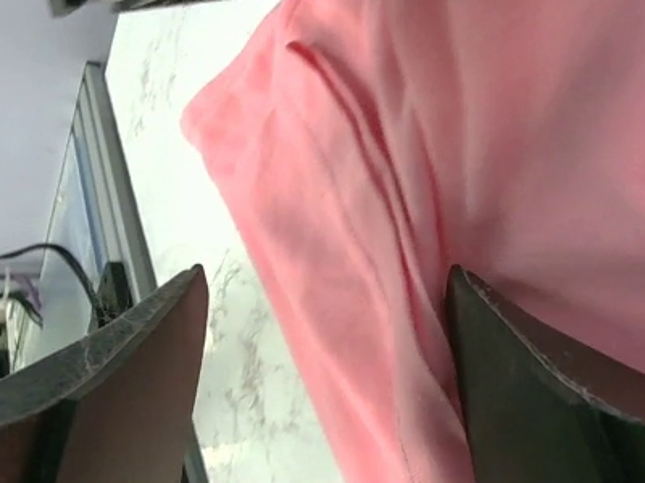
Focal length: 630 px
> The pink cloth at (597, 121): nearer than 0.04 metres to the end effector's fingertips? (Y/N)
N
